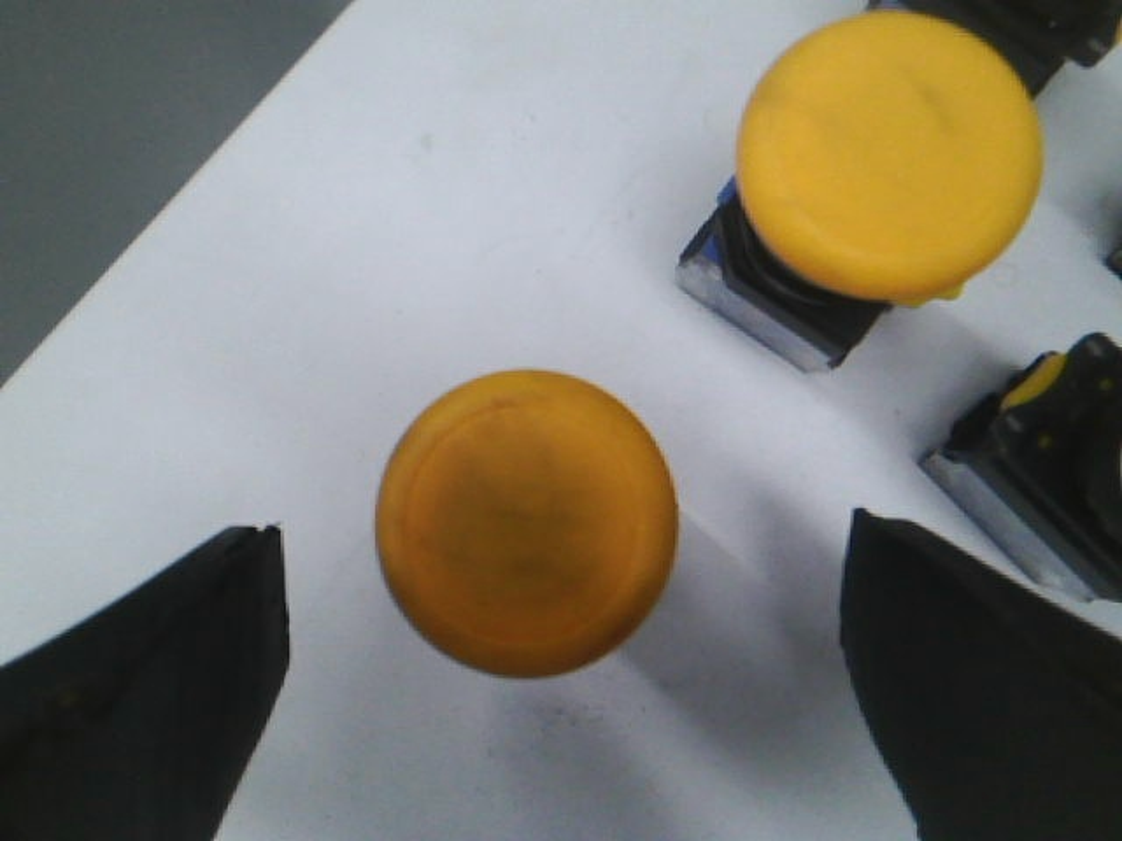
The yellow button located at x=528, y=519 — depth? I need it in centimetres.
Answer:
10.5 centimetres
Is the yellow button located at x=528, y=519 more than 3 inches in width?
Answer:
Nope
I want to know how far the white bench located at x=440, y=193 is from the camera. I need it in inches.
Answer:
7.5 inches
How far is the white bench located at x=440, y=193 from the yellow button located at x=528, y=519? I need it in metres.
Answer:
0.105 metres
